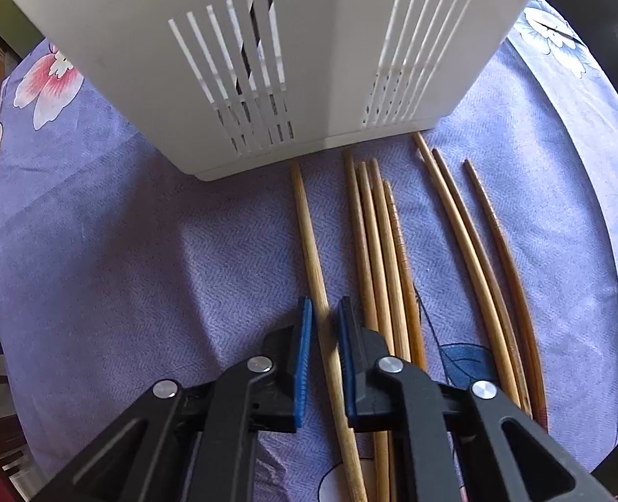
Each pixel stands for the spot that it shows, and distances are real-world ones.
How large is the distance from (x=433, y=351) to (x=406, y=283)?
3.5 cm

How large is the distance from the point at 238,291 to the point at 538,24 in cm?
33.7

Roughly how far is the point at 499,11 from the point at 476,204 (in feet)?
0.32

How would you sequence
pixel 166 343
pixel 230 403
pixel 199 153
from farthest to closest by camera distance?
pixel 166 343, pixel 199 153, pixel 230 403

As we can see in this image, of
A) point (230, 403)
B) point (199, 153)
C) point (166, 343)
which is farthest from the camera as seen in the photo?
point (166, 343)

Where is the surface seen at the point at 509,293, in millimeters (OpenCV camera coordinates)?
(101, 23, 128)

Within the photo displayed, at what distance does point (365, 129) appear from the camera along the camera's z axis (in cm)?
12.4

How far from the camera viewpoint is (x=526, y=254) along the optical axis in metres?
0.13

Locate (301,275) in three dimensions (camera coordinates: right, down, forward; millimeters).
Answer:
(-3, 11, 134)

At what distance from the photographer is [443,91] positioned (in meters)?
0.10

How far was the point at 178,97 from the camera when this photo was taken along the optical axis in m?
0.07

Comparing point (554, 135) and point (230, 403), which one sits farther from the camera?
point (554, 135)

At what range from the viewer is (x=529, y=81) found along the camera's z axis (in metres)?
0.15

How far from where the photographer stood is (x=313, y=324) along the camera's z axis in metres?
0.13

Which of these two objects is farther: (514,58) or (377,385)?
(514,58)

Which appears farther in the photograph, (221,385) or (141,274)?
(141,274)

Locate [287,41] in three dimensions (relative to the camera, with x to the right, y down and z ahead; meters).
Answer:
(-0.006, -0.053, 0.063)

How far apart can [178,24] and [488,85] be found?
0.18 metres

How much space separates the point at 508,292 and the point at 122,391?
0.21 metres

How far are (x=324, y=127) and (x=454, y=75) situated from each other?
0.06 metres

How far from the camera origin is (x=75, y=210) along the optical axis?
0.470ft

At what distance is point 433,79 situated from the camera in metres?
0.09

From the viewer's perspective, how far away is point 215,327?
13.1 centimetres
